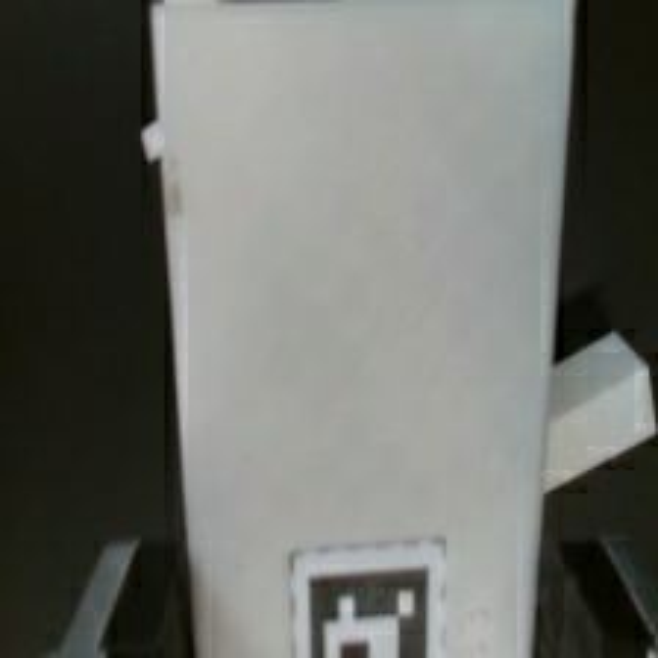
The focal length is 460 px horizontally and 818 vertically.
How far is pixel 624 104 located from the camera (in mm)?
222

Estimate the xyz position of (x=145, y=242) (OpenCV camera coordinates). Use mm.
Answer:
(-98, -24, 242)

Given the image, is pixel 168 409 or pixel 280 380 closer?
pixel 280 380

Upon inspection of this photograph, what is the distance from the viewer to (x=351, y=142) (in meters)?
0.064

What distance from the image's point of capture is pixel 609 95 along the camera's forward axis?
22.2 cm

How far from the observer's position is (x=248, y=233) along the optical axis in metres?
0.065

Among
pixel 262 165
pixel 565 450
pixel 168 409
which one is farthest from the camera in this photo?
pixel 168 409

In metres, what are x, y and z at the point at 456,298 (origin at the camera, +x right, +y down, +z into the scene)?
(0.018, -0.002, 0.068)

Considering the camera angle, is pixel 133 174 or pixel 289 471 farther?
pixel 133 174

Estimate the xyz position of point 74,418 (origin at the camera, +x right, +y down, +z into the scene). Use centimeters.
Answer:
(-14.5, 3.0, 26.0)

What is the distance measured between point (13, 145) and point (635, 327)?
0.322m

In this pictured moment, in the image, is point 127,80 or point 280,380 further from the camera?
point 127,80

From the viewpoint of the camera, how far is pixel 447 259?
67mm

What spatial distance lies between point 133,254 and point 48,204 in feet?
0.148

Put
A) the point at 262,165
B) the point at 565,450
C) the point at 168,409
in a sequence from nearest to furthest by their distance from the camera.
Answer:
the point at 262,165 → the point at 565,450 → the point at 168,409

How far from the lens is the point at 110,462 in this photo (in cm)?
26.4

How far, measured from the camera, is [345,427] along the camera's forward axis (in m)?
0.070

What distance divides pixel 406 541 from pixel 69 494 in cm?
25.9

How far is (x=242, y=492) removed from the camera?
7.1cm

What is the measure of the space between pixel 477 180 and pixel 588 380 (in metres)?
0.192

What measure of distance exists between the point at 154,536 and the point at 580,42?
0.268 m

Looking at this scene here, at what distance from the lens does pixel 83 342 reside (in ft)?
0.828

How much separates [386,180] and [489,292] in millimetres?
18
